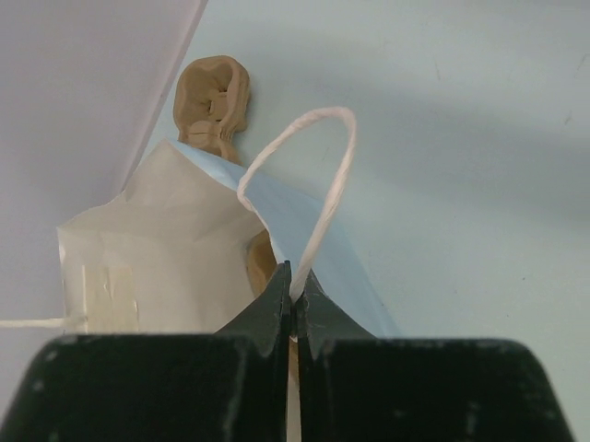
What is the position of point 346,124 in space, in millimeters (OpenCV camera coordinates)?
(59, -122, 443)

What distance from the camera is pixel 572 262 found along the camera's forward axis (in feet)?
1.12

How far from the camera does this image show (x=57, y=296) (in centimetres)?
61.0

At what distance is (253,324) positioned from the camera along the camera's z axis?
0.265 feet

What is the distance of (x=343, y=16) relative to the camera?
0.47 meters

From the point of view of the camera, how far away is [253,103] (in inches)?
20.22

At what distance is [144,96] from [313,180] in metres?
0.34

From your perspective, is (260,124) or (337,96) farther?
(260,124)

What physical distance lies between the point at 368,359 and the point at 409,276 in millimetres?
389

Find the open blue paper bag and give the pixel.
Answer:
[157, 230]

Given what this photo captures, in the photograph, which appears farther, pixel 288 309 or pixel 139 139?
pixel 139 139

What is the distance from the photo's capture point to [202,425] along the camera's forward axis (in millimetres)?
29

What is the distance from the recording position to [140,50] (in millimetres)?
554

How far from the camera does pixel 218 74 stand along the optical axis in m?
0.48

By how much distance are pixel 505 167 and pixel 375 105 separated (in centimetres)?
16.2

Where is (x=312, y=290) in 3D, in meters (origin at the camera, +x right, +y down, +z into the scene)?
(0.004, 0.019, 0.105)

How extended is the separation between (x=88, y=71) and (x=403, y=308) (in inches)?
20.84

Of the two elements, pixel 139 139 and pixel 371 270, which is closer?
pixel 371 270
